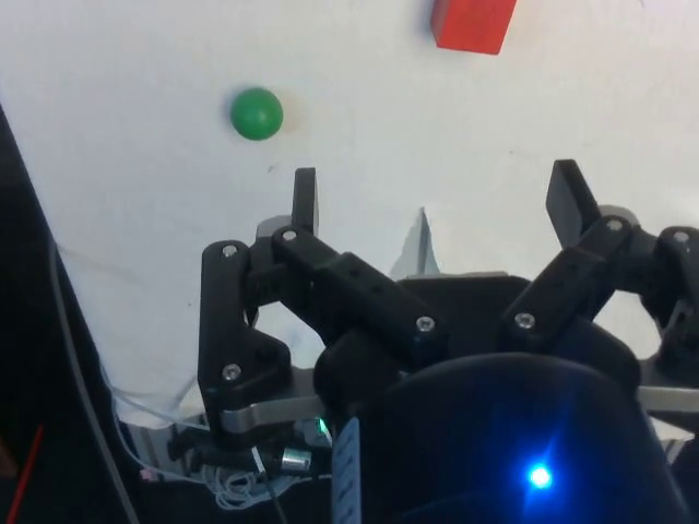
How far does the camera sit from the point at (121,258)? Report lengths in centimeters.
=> Depth: 70.4 cm.
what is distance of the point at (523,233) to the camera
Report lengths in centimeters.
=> 69.7 cm or so.
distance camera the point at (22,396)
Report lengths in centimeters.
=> The camera is 112.0 cm from the point at (22,396).
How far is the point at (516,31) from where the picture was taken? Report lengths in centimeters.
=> It's 55.0 cm away.
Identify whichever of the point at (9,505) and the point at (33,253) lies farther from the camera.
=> Farther: the point at (33,253)
